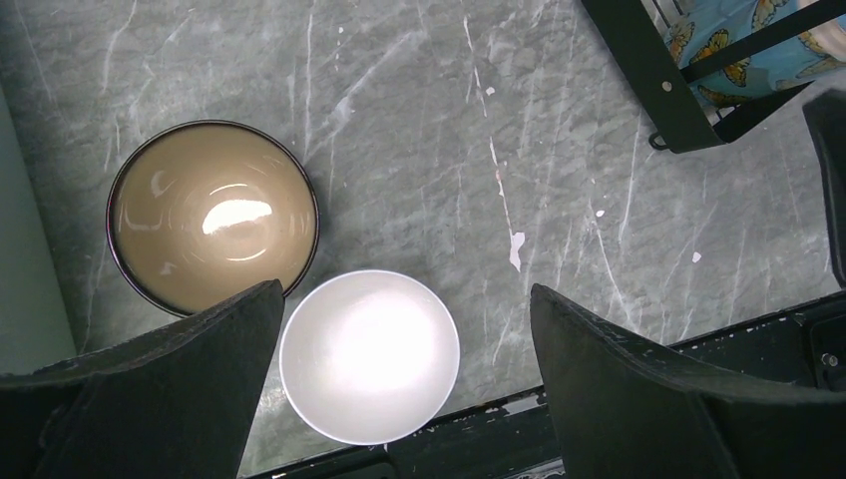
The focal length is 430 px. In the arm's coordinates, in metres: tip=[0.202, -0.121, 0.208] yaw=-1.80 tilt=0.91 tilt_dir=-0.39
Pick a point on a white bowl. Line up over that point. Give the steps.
White bowl: pixel (368, 349)
Where the gripper would land: (372, 271)
Gap right in the picture ≈ 0.001 m
Gap up in the picture ≈ -0.063 m
Picture right, in the arm's axes = (cos(yaw), sin(yaw)) = (cos(-1.80), sin(-1.80)) = (-0.227, -0.974)
Picture up, in the arm's axes = (-sin(yaw), cos(yaw)) = (0.974, -0.227)
Move = gap right × picture right + gap up × picture up = 0.001 × (-0.227, -0.974) + (-0.063) × (0.974, -0.227) = (-0.062, 0.013) m
Goal = tip + move = (0.202, -0.121) + (-0.062, 0.013) = (0.140, -0.108) m
Length of the move = √((-0.062)² + 0.013²) = 0.063 m
Lined up already (within 0.02 m)? 0.063 ≥ 0.02, so no
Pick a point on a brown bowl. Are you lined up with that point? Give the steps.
Brown bowl: pixel (212, 217)
Where the gripper would land: (372, 271)
Gap right in the picture ≈ -0.111 m
Gap up in the picture ≈ 0.037 m
Picture right, in the arm's axes = (cos(yaw), sin(yaw)) = (cos(-1.80), sin(-1.80)) = (-0.227, -0.974)
Picture up, in the arm's axes = (-sin(yaw), cos(yaw)) = (0.974, -0.227)
Move = gap right × picture right + gap up × picture up = -0.111 × (-0.227, -0.974) + 0.037 × (0.974, -0.227) = (0.061, 0.100) m
Goal = tip + move = (0.202, -0.121) + (0.061, 0.100) = (0.263, -0.021) m
Length of the move = √(0.061² + 0.100²) = 0.117 m
Lined up (within 0.02 m)? 0.117 ≥ 0.02, so no
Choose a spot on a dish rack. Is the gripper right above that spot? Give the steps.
Dish rack: pixel (688, 132)
Where the gripper would land: (372, 271)
Gap right in the picture ≈ 0.248 m
Gap up in the picture ≈ 0.108 m
Picture right, in the arm's axes = (cos(yaw), sin(yaw)) = (cos(-1.80), sin(-1.80)) = (-0.227, -0.974)
Picture up, in the arm's axes = (-sin(yaw), cos(yaw)) = (0.974, -0.227)
Move = gap right × picture right + gap up × picture up = 0.248 × (-0.227, -0.974) + 0.108 × (0.974, -0.227) = (0.049, -0.266) m
Goal = tip + move = (0.202, -0.121) + (0.049, -0.266) = (0.251, -0.387) m
Length of the move = √(0.049² + (-0.266)²) = 0.270 m
Lined up (within 0.02 m)? 0.270 ≥ 0.02, so no
